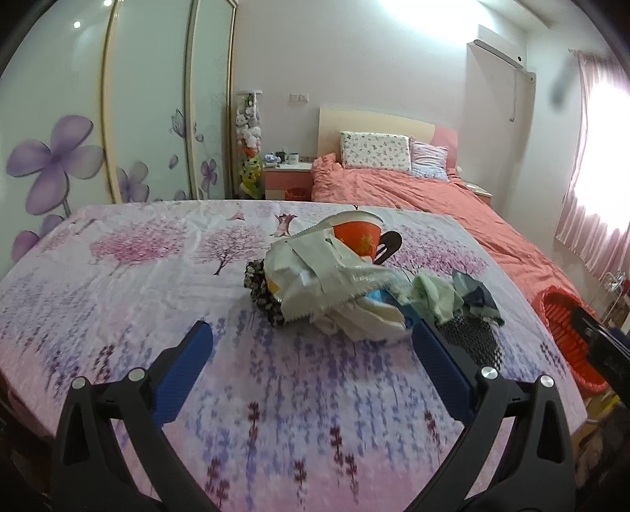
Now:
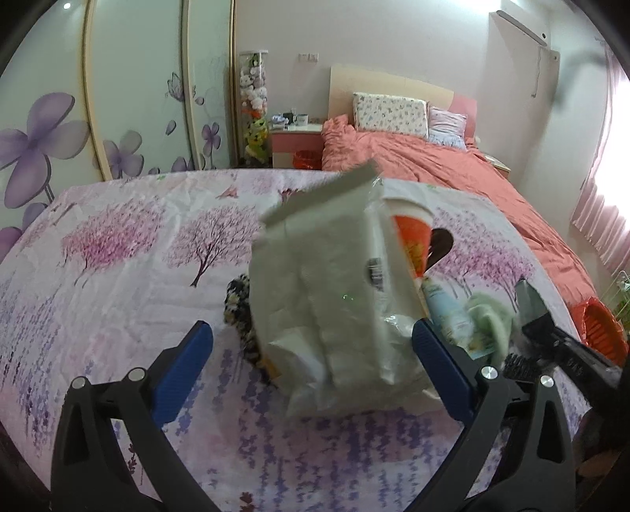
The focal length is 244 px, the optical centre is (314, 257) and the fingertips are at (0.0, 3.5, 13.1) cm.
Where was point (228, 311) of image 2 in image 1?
[247, 277]
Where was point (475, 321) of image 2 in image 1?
[414, 284]
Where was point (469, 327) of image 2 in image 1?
[409, 288]
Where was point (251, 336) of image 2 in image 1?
[265, 290]
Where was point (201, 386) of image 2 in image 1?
[224, 332]
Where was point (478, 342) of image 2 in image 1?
[415, 295]
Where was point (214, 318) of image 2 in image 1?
[233, 293]
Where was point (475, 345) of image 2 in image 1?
[412, 296]
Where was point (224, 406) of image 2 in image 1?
[240, 343]
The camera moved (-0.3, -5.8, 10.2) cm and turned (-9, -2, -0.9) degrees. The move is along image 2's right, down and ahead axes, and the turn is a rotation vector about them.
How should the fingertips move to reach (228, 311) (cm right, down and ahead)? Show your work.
Match in image 1: (247, 277)
Lens distortion: small
With the camera's turn undone = (247, 277) rotated by (9, 2, 0.9) degrees = (256, 238)
Parallax in y = 238 - 311 = -73 px
Pixels from centre = 238 - 257 = -19 px
Depth = (focal length · move down - pixels from centre · move ahead) / parallax = (244 · (-5.8) - (-19) · 10.2) / (-73) = (-1415.2 - (-193.8)) / (-73) = -1221.4 / (-73) = 16.7 cm
Right of the camera ≈ -6.3 cm
Down from the camera ≈ 3.9 cm
Offset = (right, down, depth) - fingertips = (-6.3, 3.9, 16.7) - (0.0, 3.5, 13.1) = (-6.3, 0.4, 3.6) cm
Between the fingers? no
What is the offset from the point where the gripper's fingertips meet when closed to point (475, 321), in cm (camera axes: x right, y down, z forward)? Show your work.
Match in image 1: (414, 284)
Lens distortion: too large to triangulate
Estimated depth ≈ 15.0 cm
Right of the camera ≈ 12.3 cm
Down from the camera ≈ 4.9 cm
Offset = (right, down, depth) - fingertips = (12.3, 4.9, 15.0) - (0.0, 3.5, 13.1) = (12.3, 1.4, 1.9) cm
Between the fingers? no
